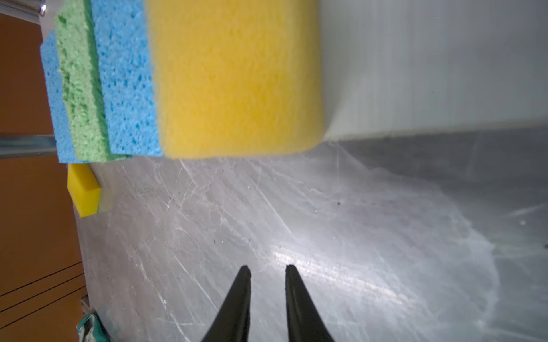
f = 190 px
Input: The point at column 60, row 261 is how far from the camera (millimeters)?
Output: Maybe 529 mm.
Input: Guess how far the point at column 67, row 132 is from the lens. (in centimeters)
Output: About 19.6 cm from the camera.
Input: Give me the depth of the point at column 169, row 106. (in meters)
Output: That's 0.081 m.
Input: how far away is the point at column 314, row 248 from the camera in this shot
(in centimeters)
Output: Approximately 15.4 cm.
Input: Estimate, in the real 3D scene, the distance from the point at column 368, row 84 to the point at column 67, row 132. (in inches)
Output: It comes to 10.7 in.
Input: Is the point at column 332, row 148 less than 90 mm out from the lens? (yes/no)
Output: no
